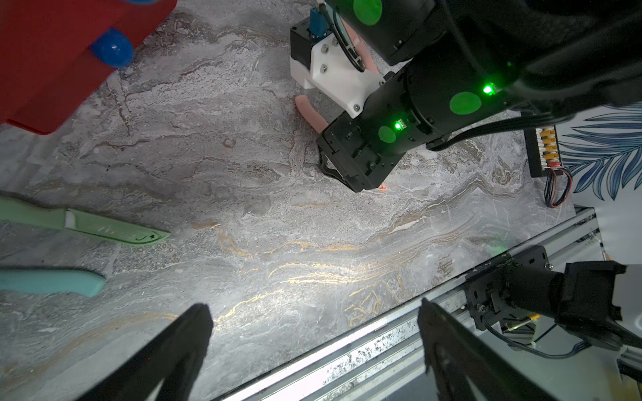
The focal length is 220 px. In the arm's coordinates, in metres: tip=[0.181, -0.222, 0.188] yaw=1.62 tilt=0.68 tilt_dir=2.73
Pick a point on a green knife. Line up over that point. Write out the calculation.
Green knife: pixel (121, 230)
Going straight down, the gripper lands at: (264, 255)
Gap right in the image ≈ -0.138 m
Gap up in the image ≈ 0.029 m
Image right, in the arm's axes = (cos(yaw), sin(yaw)) = (cos(1.62), sin(1.62)) = (-0.049, 0.999)
Image up, in the arm's axes = (-sin(yaw), cos(yaw)) = (-0.999, -0.049)
Move = gap right × image right + gap up × image up = -0.138 × (-0.049, 0.999) + 0.029 × (-0.999, -0.049) = (-0.022, -0.139) m
New position = tip + move = (0.181, -0.222) + (-0.022, -0.139) = (0.159, -0.361) m
Distance to move = √((-0.022)² + (-0.139)²) = 0.141 m
Lined up before moving (within 0.02 m)? 0.141 ≥ 0.02, so no
